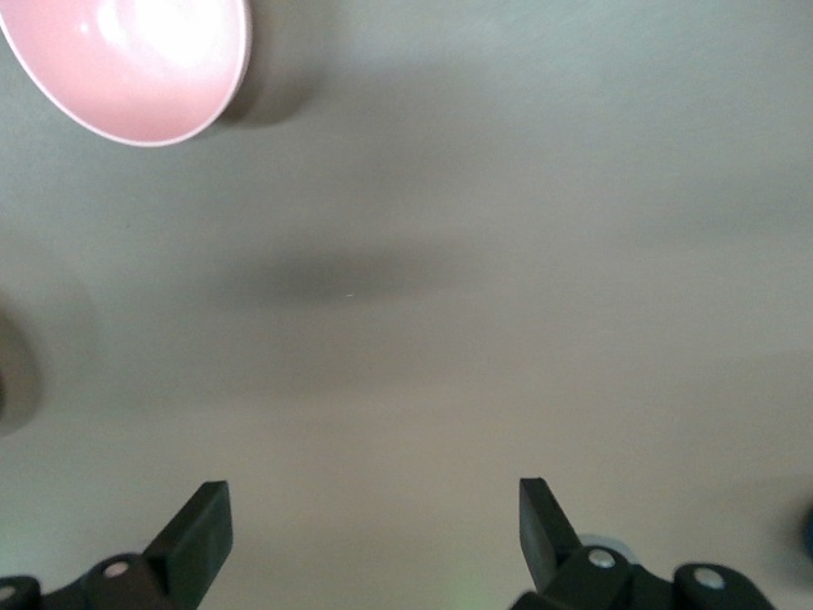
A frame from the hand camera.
Measured only along the gripper's pointing direction, how far away from the fingertips is the pink plate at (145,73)?
A: 360 mm
B: 77 mm
C: 166 mm
C
in my own camera frame should I move up or down so I'm pointing straight at the pink plate
A: down
B: up
B
With respect to the gripper, is the pink plate located on the left or on the right?
A: left
B: right
A
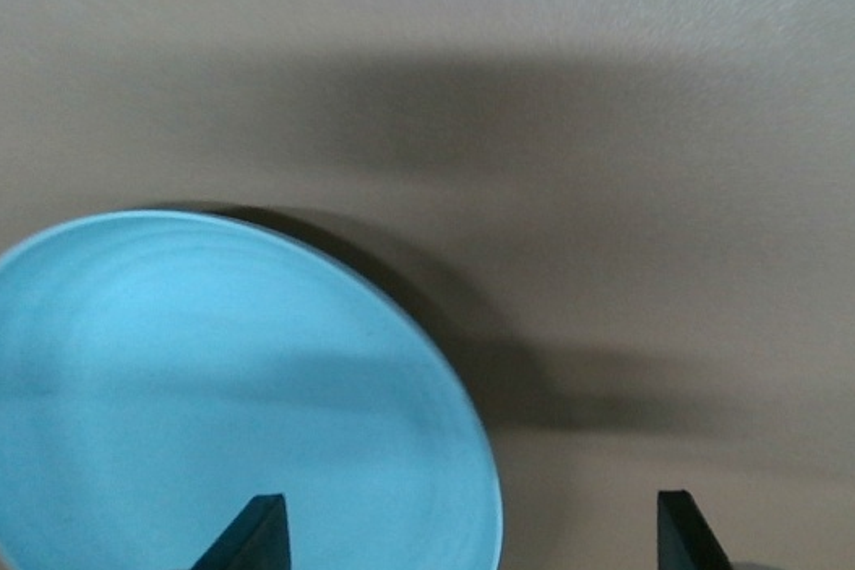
Measured only along the gripper's pointing direction, how far away from the fingertips is the blue plate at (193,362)?
A: 61 mm
B: 30 mm
C: 125 mm
D: 255 mm
A
in my own camera frame should I move up or down so I'm pointing straight at the blue plate
A: up
B: down
A
With respect to the gripper, is the blue plate located on the left or on the right?
A: right
B: left
B
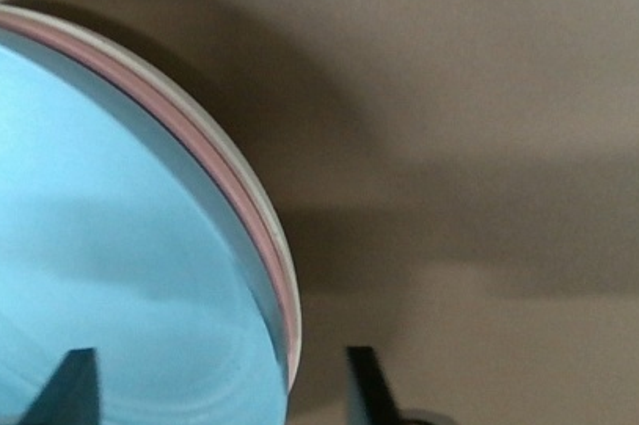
Measured only along the gripper's pointing direction, how far away from the fingertips is the blue plate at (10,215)?
A: 57 mm
B: 122 mm
A
in my own camera frame should I move up or down so I'm pointing straight at the blue plate
A: down
B: up
B
With respect to the gripper, is the blue plate located on the left or on the right?
A: right
B: left
B
